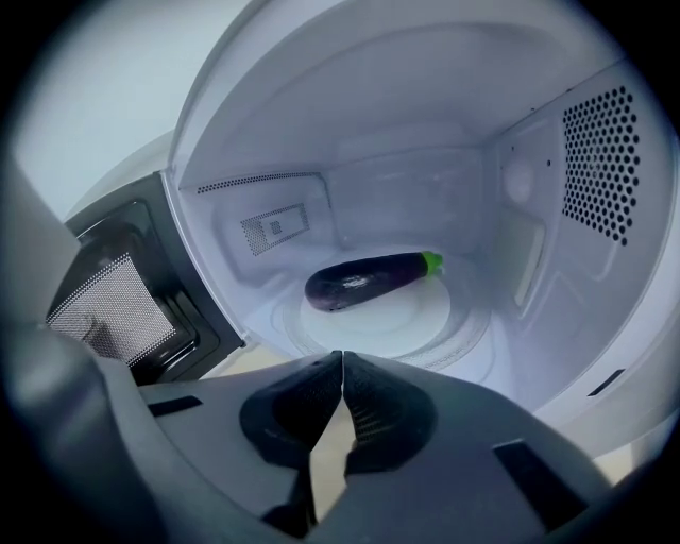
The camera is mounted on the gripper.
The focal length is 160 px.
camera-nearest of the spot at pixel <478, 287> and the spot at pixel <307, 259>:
spot at pixel <478, 287>
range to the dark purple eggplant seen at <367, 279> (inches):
6.4
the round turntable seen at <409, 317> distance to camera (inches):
6.5
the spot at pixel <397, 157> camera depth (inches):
8.3
